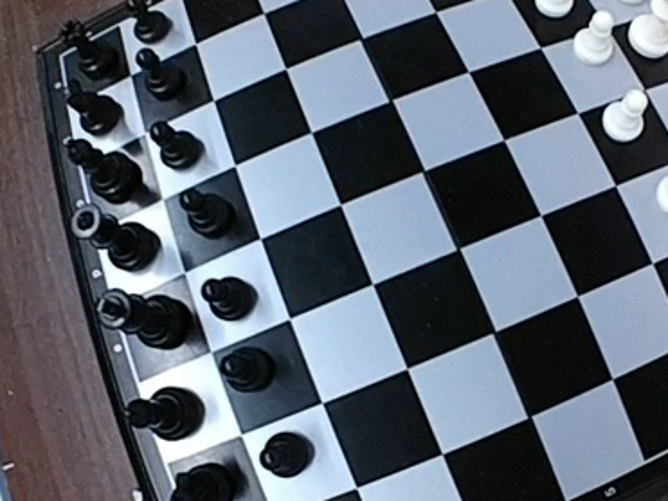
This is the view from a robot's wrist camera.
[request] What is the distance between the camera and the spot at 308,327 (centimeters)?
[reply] Around 21.3 cm.
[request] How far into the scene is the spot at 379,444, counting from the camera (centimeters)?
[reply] 20.0 cm.
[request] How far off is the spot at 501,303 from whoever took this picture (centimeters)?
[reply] Somewhere near 20.4 cm.
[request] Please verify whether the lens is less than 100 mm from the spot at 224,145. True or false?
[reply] false
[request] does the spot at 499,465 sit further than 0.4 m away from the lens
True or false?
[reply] false
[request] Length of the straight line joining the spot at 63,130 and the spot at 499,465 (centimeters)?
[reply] They're about 22.5 cm apart.
